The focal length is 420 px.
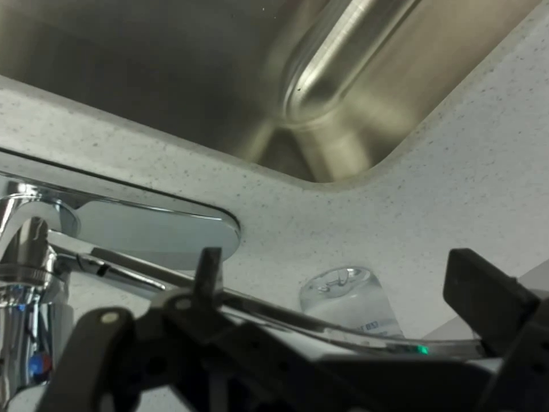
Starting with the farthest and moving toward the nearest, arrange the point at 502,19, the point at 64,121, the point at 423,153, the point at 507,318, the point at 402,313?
the point at 402,313 > the point at 423,153 > the point at 502,19 > the point at 64,121 > the point at 507,318

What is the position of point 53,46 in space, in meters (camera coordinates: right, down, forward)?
(-0.161, -0.117, 0.298)

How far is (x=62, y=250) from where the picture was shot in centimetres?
19.5

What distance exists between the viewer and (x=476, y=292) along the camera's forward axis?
0.470 ft

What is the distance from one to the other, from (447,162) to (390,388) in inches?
8.98

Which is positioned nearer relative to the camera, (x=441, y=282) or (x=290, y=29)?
(x=290, y=29)

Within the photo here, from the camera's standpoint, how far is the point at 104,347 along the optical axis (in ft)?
0.31

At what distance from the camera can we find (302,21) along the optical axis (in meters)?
0.35

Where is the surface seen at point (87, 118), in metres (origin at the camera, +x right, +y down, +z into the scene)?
(-0.093, -0.043, 0.204)

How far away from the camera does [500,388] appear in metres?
0.08

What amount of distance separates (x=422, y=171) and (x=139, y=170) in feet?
0.60

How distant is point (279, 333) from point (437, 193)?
0.20m

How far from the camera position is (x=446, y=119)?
258 mm

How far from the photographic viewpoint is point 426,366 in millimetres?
95

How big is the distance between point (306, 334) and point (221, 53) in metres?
0.27

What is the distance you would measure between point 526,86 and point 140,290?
24.1cm

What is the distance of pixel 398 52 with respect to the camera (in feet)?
1.04

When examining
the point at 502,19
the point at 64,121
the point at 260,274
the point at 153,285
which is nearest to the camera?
the point at 153,285

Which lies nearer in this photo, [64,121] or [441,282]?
[64,121]

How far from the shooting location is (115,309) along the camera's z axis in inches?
4.29

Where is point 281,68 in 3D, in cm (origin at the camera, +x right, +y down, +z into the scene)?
(0.5, -11.8, 36.3)

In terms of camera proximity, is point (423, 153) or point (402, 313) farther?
point (402, 313)

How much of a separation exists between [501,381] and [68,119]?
0.20 metres
